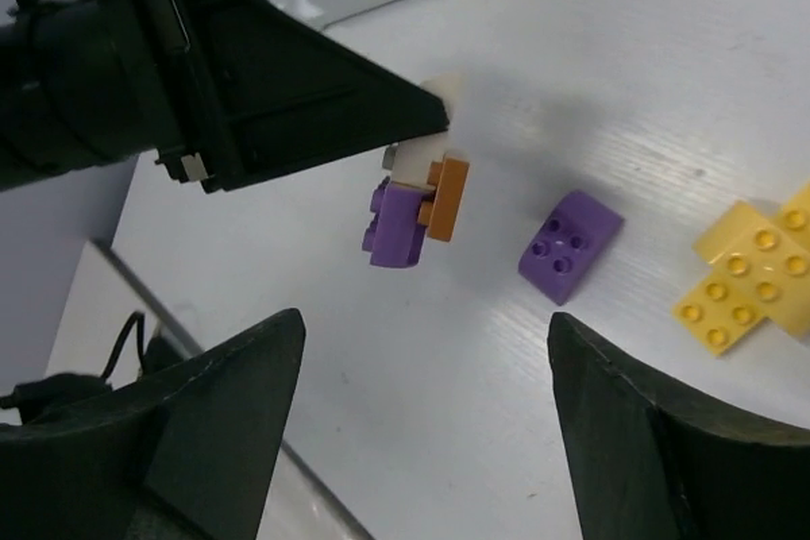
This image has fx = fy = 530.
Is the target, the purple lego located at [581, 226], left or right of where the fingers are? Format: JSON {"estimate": "right"}
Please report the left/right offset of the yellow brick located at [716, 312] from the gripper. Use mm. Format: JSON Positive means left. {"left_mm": -139}
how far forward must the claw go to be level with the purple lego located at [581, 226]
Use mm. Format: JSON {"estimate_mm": 118}
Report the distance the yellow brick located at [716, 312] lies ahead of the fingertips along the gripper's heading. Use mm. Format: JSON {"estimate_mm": 64}
